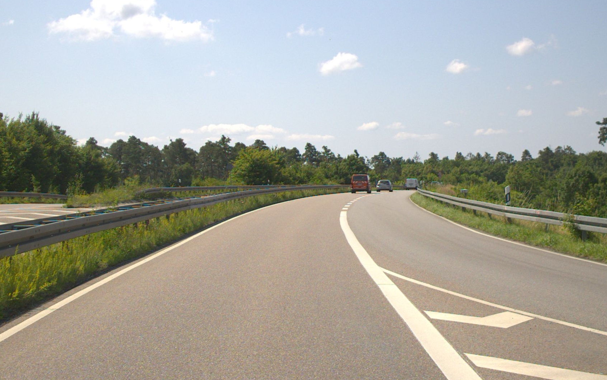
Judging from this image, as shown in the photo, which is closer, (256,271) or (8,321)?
(8,321)

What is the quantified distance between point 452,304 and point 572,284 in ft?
14.2

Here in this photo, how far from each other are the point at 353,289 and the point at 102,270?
438cm

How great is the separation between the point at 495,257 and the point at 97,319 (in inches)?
496

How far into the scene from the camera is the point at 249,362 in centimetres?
985

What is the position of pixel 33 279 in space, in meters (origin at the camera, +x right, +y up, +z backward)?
(-3.14, -1.03, -14.30)

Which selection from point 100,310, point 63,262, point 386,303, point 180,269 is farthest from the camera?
point 180,269

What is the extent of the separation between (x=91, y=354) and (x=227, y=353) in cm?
114

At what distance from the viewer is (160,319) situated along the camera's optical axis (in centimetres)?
1283

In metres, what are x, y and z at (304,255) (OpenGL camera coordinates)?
(0.01, -1.24, -23.61)

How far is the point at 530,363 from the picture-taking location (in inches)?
396

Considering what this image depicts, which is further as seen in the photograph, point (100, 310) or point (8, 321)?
point (100, 310)

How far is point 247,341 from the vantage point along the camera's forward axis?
36.5 ft

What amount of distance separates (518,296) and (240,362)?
22.6 feet

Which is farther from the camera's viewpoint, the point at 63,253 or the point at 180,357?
the point at 63,253

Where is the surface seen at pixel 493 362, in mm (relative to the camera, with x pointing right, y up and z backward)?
(1549, -1398, -10086)

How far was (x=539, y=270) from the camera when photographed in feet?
68.6

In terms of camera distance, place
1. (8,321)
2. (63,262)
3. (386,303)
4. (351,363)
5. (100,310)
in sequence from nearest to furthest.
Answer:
(351,363), (8,321), (100,310), (386,303), (63,262)

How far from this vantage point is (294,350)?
34.6 feet

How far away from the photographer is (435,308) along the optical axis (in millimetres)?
14109

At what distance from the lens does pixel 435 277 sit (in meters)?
18.5

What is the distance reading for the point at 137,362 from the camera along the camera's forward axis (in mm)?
9817

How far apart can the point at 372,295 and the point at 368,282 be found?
1983 millimetres
